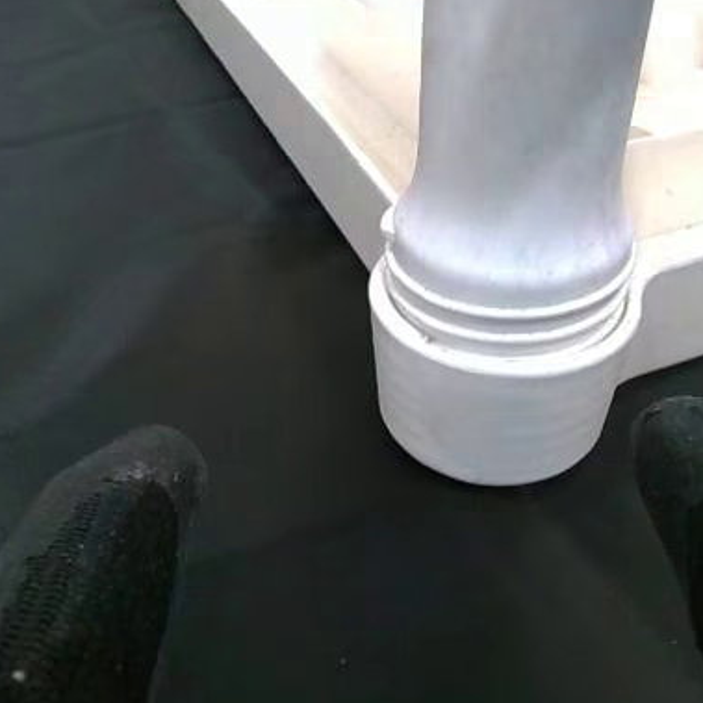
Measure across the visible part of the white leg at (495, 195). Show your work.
Physical span ≈ 4.4 cm
Edge pixels: (408, 189), (622, 204)
Apparent span = sqrt((622 - 408)^2 + (204 - 189)^2) = 215 px
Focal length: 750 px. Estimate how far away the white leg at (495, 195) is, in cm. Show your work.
Depth = focal length * physical span / apparent span = 750 * 4.4 / 215 = 15.3 cm
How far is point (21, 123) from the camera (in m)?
0.335
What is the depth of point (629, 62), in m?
0.129
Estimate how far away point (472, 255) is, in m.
0.150
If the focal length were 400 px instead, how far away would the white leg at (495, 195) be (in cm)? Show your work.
Depth = focal length * physical span / apparent span = 400 * 4.4 / 215 = 8.2 cm
